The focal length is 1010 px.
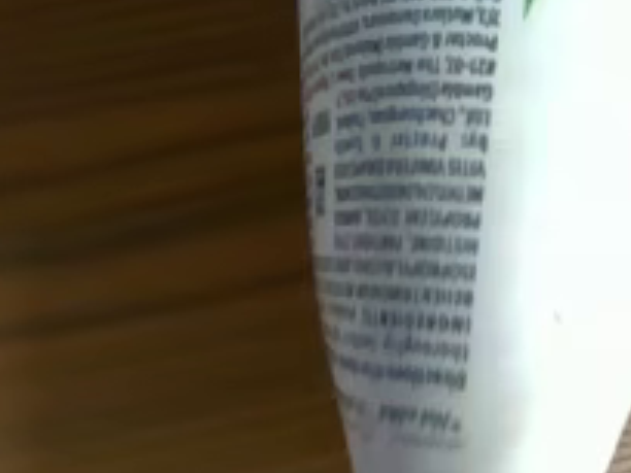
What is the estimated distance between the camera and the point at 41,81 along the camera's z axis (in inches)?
5.41

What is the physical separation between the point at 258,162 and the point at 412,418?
0.072 m

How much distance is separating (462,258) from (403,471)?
16 mm

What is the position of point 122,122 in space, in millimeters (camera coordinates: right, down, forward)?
(-25, -15, 138)

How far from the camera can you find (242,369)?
0.144m

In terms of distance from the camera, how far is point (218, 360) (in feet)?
0.472

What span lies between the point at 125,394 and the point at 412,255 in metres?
0.083

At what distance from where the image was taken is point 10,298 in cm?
14.2

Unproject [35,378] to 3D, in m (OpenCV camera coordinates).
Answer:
(-0.038, 0.020, 0.145)

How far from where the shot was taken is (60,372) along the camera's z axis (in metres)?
0.144

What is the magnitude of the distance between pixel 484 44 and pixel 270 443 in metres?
0.090

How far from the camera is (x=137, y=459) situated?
146 mm

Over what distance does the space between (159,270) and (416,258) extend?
0.248ft

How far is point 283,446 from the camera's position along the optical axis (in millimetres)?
146

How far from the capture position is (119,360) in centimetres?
14.4

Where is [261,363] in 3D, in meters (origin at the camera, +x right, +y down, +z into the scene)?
(-0.007, 0.018, 0.144)

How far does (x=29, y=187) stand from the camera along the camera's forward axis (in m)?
0.140
